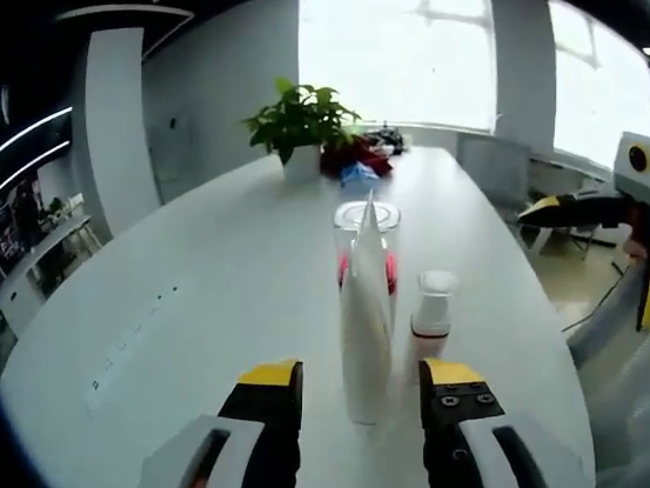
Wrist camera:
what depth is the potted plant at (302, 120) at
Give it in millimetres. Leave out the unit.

720

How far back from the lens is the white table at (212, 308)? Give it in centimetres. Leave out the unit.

32.3

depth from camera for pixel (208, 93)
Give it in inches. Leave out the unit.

80.7

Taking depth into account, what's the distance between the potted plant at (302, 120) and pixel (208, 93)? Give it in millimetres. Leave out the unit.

2136

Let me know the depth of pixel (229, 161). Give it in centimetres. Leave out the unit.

238.3

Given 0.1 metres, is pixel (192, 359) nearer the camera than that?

No.

